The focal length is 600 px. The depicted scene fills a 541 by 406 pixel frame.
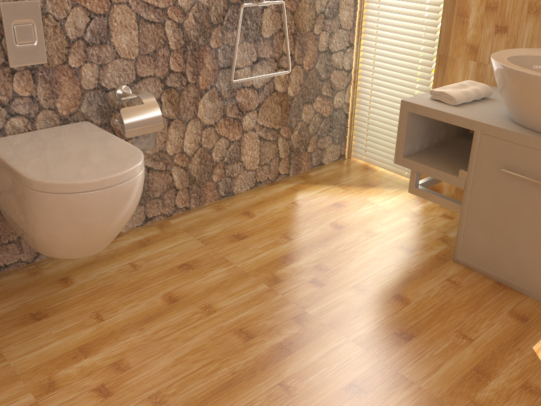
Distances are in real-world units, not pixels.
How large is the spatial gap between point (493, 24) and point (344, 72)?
0.79 metres

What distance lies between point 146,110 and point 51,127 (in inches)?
12.9

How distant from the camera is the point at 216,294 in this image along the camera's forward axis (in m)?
2.10

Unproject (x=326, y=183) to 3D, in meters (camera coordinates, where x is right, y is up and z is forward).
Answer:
(0.28, 0.10, 2.98)

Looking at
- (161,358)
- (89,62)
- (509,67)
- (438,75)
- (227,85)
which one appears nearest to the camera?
(161,358)

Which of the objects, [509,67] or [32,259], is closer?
[509,67]

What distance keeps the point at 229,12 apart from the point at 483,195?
1.22 meters

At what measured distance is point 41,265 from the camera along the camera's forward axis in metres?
2.25

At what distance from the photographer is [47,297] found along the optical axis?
206cm

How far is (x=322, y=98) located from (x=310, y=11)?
1.45ft

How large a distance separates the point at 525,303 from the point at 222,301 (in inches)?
41.3

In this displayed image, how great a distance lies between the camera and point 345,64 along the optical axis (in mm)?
2986

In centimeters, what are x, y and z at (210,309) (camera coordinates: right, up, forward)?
(-20, -35, 202)

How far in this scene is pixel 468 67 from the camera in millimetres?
2597

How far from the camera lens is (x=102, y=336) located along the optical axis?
188cm

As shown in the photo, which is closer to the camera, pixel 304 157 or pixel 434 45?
pixel 434 45

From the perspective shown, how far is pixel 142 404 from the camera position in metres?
1.63

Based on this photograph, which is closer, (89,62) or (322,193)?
(89,62)

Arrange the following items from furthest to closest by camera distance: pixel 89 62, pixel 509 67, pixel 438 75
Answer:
pixel 438 75 > pixel 89 62 > pixel 509 67

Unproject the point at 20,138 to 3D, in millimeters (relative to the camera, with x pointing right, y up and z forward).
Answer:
(-818, 212, 1981)

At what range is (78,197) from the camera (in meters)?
1.70

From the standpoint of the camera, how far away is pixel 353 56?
9.87 feet

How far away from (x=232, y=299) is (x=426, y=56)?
1475 millimetres
